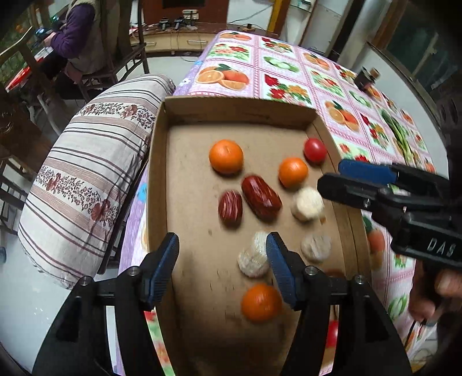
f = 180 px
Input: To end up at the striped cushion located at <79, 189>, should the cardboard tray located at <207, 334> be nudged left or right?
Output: Left
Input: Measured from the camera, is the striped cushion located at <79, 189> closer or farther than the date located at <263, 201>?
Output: Farther
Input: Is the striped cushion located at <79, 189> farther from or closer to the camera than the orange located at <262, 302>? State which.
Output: Farther
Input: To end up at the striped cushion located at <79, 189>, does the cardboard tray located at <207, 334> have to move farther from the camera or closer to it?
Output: Farther
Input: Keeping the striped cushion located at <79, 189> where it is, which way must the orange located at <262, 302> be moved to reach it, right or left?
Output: Left
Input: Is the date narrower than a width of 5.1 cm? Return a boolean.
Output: True
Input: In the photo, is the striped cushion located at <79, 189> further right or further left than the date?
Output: Left
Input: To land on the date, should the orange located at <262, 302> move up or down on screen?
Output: Up
